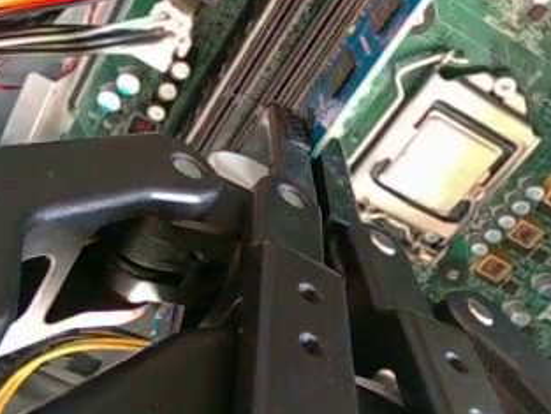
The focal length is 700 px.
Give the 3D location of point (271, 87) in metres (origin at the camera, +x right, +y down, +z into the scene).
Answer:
(-0.001, -0.040, 0.231)

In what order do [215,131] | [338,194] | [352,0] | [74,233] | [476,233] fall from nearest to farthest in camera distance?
[74,233], [338,194], [352,0], [215,131], [476,233]

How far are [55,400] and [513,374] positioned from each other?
72 mm

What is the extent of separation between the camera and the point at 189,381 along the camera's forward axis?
0.267 feet

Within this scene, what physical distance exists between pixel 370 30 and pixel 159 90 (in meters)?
0.088

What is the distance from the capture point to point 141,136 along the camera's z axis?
0.388 ft

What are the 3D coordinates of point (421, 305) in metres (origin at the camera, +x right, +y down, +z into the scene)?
(0.024, 0.016, 0.118)

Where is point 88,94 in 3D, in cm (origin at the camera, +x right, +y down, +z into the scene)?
(-6.6, -4.0, 24.2)

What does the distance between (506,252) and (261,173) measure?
15.8cm

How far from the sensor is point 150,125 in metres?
0.239

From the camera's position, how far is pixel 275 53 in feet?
0.741

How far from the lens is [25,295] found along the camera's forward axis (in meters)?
0.096

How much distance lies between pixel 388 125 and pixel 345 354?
0.162 meters

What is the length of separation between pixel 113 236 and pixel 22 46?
0.292ft

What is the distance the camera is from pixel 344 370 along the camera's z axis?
85mm

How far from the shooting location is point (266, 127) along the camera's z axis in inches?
6.25

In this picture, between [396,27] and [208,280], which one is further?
[396,27]

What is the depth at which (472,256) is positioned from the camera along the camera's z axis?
0.893 ft

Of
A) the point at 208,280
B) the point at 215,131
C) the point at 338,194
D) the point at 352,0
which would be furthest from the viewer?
the point at 215,131

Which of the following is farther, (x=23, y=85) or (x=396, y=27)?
(x=23, y=85)

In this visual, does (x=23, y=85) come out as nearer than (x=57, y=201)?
No

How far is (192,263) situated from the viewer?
11.6 cm

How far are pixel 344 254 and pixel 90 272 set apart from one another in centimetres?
4.5
